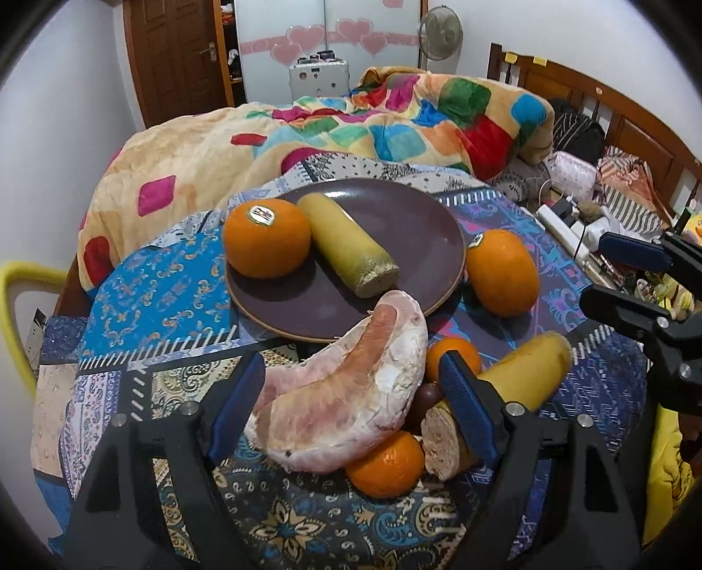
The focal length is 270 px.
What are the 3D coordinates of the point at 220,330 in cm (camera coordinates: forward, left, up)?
(18.1, 9.7, -3.5)

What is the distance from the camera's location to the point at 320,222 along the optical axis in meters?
0.20

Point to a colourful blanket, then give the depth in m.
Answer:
(351, 127), 0.520 m

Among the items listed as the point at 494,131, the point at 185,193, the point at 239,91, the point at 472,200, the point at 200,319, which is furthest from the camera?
the point at 239,91

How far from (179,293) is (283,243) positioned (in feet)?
0.40

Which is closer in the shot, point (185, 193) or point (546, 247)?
point (546, 247)

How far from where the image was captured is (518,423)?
60 millimetres

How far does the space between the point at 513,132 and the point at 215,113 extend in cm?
87.8

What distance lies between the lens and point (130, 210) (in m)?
0.40

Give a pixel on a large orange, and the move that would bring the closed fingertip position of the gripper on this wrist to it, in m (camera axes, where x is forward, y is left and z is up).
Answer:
(503, 272), offset (0.017, -0.093, 0.041)

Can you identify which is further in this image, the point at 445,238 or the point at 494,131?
the point at 494,131

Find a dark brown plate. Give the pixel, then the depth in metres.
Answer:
(395, 219), 0.244 metres

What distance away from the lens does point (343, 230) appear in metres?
0.19

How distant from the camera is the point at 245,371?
0.09 metres

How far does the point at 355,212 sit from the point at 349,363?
0.17 metres

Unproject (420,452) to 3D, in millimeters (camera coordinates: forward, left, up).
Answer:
(100, -30, -75)

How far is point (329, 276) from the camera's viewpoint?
0.20 metres

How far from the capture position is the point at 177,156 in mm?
470

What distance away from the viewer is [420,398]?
0.393 feet

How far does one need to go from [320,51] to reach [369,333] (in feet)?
6.21
